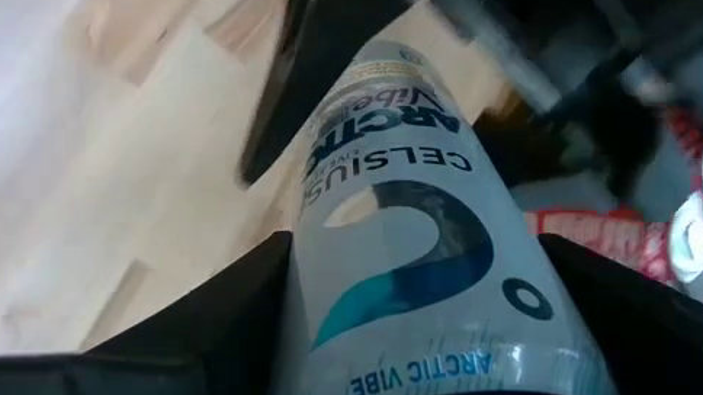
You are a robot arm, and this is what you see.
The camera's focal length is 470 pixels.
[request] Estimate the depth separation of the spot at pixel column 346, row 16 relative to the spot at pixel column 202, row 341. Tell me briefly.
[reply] The spot at pixel column 346, row 16 is 0.05 metres farther back.
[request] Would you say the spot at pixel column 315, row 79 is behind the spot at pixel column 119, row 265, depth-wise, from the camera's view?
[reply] no
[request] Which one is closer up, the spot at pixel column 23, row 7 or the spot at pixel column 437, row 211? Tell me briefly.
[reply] The spot at pixel column 437, row 211 is the nearer one.
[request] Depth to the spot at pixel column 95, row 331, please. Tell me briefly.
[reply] Roughly 0.26 metres.
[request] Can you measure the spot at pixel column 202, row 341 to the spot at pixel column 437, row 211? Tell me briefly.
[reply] About 0.04 metres, straight-line.
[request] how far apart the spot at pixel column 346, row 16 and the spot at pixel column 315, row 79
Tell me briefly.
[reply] It comes to 0.02 metres.
